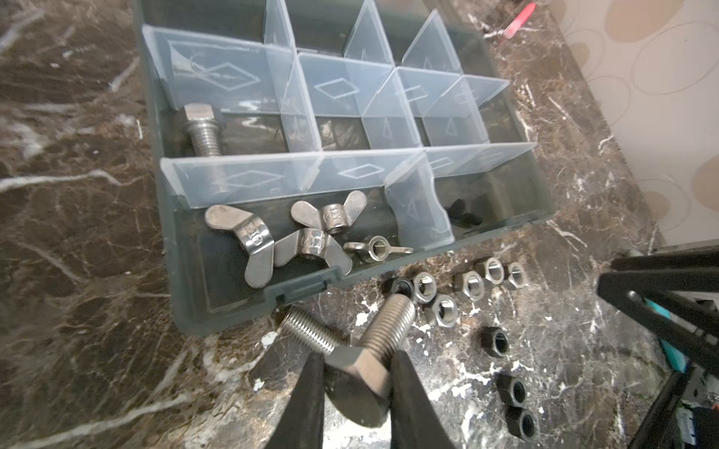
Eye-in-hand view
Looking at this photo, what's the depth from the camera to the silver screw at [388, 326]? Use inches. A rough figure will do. Roughly 4 inches.
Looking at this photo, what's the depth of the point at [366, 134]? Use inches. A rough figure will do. Roughly 9 inches.
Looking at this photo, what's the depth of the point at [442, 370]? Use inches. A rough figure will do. Roughly 8 inches.
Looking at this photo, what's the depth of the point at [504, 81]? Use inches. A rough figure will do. Roughly 10 inches.
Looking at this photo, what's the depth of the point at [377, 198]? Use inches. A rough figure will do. Roughly 8 inches.
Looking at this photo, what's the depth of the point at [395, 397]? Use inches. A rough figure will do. Roughly 3 inches.
